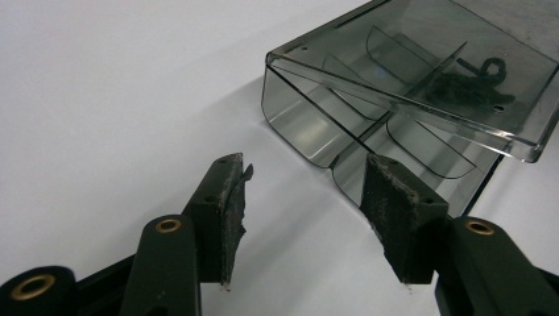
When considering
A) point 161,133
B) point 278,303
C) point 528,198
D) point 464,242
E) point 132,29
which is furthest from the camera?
point 132,29

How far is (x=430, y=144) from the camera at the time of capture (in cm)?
20.3

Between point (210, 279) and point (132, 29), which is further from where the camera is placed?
point (132, 29)

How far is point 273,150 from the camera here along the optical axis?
0.181 m

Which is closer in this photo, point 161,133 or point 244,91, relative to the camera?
point 161,133

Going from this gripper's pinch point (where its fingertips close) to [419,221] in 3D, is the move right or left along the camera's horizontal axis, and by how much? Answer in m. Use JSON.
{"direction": "right", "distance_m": 0.025}

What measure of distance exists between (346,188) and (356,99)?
0.077 m

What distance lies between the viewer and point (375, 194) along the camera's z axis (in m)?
0.093

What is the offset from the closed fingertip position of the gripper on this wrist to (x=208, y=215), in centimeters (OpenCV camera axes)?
(-2.8, 0.7, -4.0)

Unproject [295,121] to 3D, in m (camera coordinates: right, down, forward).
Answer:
(0.011, -0.025, 0.193)

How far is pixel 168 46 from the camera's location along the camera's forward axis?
0.214 meters

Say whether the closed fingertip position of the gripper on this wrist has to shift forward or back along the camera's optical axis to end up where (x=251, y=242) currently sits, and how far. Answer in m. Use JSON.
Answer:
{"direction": "forward", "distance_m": 0.035}

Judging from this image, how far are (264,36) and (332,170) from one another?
13.8 cm

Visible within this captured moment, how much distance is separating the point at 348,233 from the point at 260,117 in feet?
0.304

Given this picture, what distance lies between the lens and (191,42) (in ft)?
0.725

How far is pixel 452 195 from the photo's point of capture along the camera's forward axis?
0.184m

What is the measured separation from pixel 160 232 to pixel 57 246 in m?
0.104

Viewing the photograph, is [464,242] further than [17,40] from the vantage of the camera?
No

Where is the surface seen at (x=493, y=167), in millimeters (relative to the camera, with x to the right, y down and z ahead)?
(108, 5, 144)

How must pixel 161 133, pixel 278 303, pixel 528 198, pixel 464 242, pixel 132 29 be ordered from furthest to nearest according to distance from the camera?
pixel 132 29 > pixel 528 198 > pixel 161 133 > pixel 278 303 > pixel 464 242

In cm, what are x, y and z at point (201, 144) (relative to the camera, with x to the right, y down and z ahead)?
(-4.8, -0.9, 17.5)

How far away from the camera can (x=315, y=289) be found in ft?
0.467

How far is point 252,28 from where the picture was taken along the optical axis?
243mm

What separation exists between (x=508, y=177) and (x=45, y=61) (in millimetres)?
327

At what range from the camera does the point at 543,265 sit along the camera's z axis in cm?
16.9

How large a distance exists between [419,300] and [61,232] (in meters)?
0.182

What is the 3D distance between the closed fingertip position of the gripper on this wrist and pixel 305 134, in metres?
0.080
